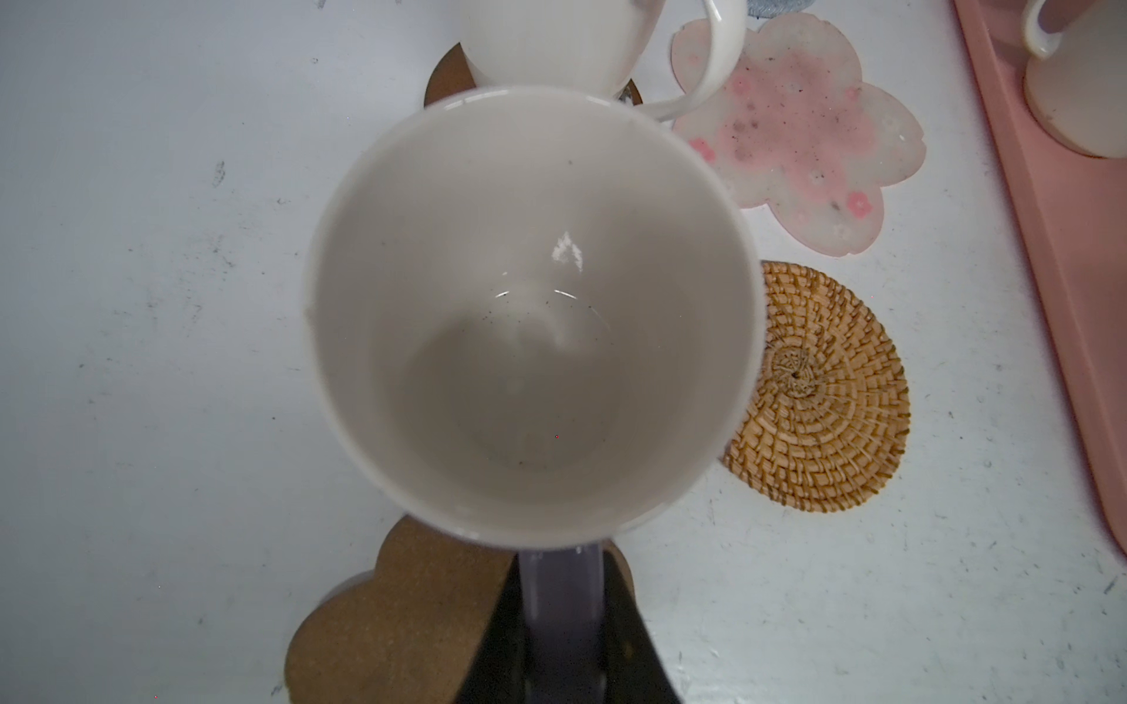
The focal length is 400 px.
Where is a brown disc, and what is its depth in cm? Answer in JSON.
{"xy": [816, 448], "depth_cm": 17.1}
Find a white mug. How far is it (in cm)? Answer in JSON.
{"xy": [577, 30], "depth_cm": 12.3}
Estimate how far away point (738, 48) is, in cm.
10.7
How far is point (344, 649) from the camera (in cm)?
13.3
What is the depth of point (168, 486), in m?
0.14
